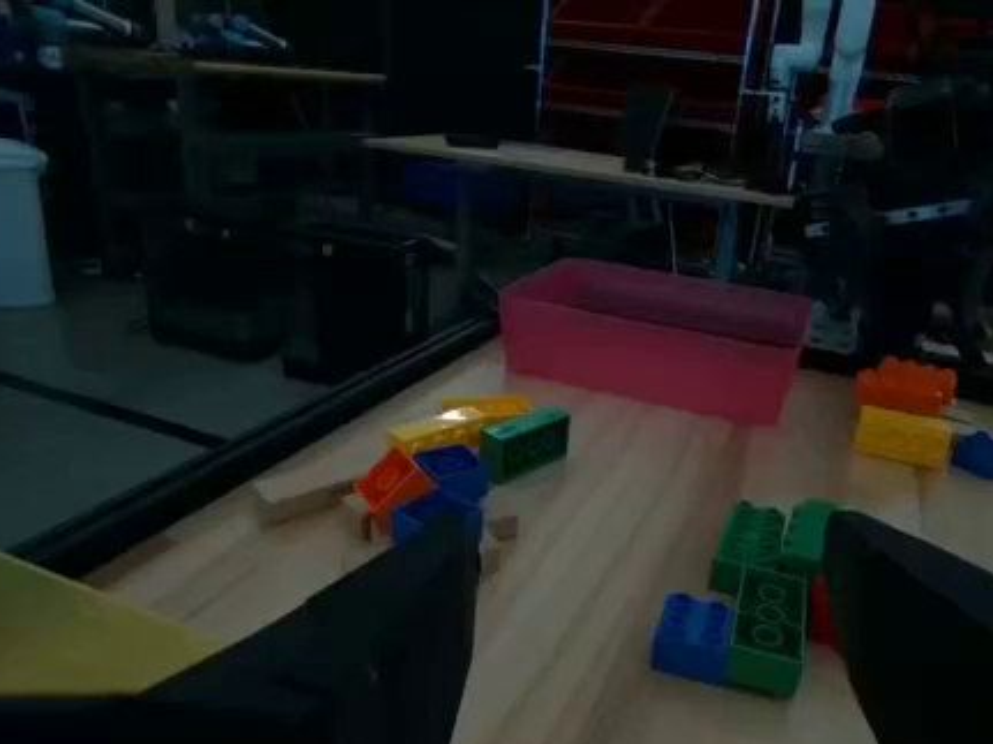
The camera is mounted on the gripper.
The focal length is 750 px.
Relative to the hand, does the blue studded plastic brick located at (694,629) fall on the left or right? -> right
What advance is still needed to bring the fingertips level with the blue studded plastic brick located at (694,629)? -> 18.4 cm
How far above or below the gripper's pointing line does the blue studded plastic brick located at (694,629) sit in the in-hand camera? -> down by 14.5 cm
